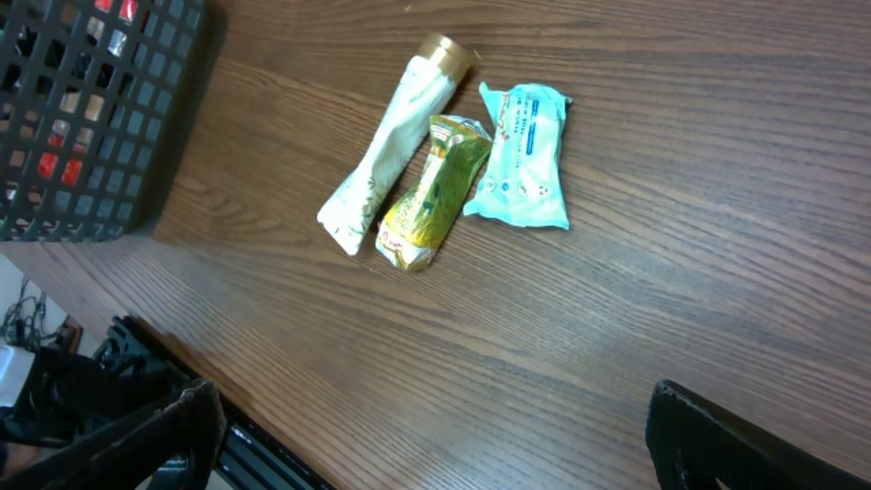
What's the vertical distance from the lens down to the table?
It's 376 millimetres up.
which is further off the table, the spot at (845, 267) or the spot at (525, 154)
It's the spot at (525, 154).
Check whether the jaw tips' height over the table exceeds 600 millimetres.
No.
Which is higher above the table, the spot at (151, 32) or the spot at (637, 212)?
It's the spot at (151, 32).
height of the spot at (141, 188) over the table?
It's 43 millimetres up.
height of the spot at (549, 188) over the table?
It's 25 millimetres up.
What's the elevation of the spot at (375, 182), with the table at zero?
It's 53 millimetres up.
